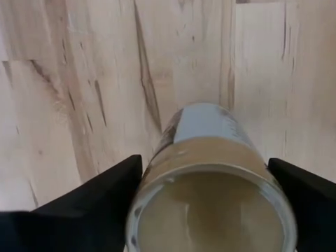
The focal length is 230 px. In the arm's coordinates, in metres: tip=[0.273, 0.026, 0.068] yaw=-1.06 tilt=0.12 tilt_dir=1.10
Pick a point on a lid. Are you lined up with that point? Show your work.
Lid: at (209, 209)
Spot straight below the gripper: (207, 166)
Error right in the picture ≈ 0.000 m
Error up in the picture ≈ 0.000 m
Picture right, in the arm's axes = (cos(yaw), sin(yaw)) = (cos(-1.06), sin(-1.06)) = (0.489, -0.872)
Picture up, in the arm's axes = (-sin(yaw), cos(yaw)) = (0.872, 0.489)
Move = error right × picture right + error up × picture up = 0.000 × (0.489, -0.872) + 0.000 × (0.872, 0.489) = (0.000, 0.000) m
Goal = tip + move = (0.273, 0.026) + (0.000, 0.000) = (0.273, 0.026) m
Distance to move = √(0.000² + 0.000²) = 0.000 m
Lined up (within 0.02 m)? 0.000 < 0.02, so yes
